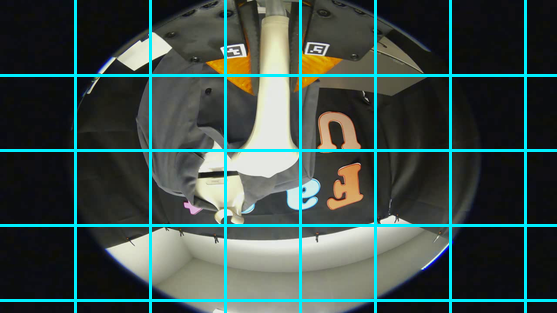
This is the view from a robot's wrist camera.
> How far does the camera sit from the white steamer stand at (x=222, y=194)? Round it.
29 cm.
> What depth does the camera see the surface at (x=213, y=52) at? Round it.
6 cm.
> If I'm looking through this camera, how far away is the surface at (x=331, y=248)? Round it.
93 cm.
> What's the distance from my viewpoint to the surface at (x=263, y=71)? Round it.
11 cm.
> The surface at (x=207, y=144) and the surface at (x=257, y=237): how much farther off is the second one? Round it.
63 cm.
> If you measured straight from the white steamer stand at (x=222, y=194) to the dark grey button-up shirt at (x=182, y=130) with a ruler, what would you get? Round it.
19 cm.
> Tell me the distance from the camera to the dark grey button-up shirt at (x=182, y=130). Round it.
27 cm.
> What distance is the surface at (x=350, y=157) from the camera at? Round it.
93 cm.
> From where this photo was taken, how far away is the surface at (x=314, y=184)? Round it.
91 cm.
